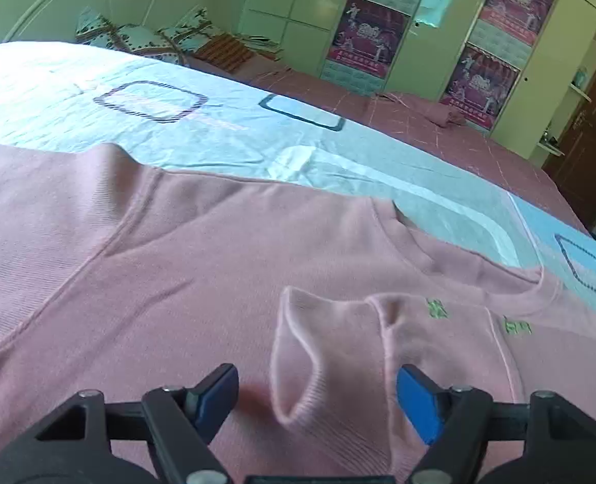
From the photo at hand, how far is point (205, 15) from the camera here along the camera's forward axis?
1583mm

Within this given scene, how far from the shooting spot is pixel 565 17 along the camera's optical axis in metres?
1.602

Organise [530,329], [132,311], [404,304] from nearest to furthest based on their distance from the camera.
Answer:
[132,311], [404,304], [530,329]

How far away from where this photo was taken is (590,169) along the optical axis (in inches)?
97.59

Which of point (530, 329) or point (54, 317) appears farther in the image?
point (530, 329)

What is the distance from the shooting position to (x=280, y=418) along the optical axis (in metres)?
0.145

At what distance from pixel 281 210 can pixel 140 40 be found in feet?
3.497

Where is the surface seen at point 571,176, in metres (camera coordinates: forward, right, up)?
(2.562, 2.247, 0.611)

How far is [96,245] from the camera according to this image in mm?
194

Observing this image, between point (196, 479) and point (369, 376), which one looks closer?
point (196, 479)

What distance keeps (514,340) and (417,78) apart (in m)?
2.249

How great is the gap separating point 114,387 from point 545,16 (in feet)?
8.563

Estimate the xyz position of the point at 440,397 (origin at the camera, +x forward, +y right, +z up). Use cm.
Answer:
(9.8, 4.1, -4.4)

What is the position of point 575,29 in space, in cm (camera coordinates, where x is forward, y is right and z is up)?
(162.1, 166.2, 138.4)

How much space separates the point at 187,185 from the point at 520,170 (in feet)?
5.409

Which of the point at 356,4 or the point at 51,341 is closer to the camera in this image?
the point at 51,341

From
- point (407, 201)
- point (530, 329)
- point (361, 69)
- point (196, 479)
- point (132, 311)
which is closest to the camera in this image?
point (196, 479)

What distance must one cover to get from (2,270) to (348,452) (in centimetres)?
19.6

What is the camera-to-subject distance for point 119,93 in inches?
14.62

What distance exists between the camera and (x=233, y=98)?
436 millimetres

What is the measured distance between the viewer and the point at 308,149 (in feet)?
1.225

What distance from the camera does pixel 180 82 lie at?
44.4cm

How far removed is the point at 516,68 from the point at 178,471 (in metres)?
2.554
